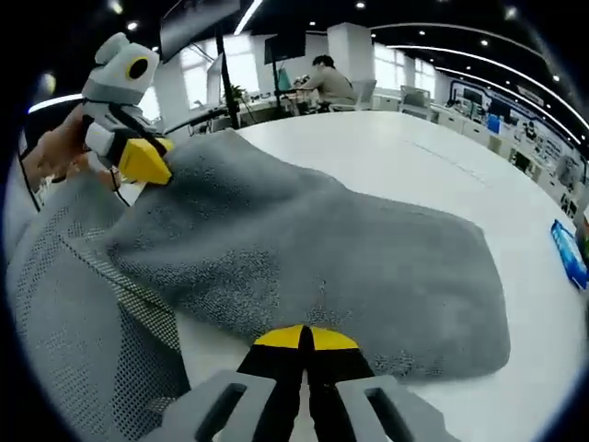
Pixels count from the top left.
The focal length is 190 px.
Query: What's the 3D distance point (x=333, y=185) to point (x=433, y=163)?
Result: 30.7 cm
Query: which is deeper point (x=433, y=163) or point (x=344, y=296)
Result: point (x=433, y=163)
Query: I'd like the distance from the camera to point (x=333, y=185).
Result: 19.8 cm
Query: I'd like to know the distance between point (x=361, y=367) and point (x=344, y=296).
Result: 6.4 cm
